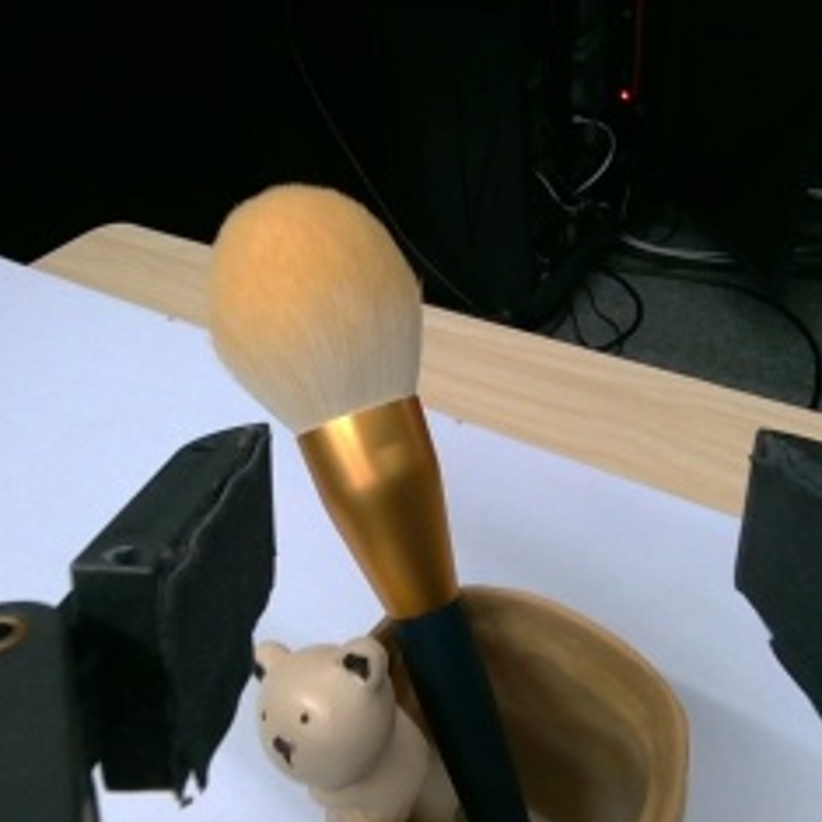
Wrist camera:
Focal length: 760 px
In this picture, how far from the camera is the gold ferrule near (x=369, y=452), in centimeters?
15.7

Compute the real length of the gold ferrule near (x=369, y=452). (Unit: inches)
1.7

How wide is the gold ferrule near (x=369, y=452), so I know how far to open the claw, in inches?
0.9

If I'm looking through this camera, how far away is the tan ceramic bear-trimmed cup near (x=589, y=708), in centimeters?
18.3

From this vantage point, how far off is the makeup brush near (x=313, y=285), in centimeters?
14.8

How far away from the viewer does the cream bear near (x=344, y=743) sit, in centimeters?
13.9

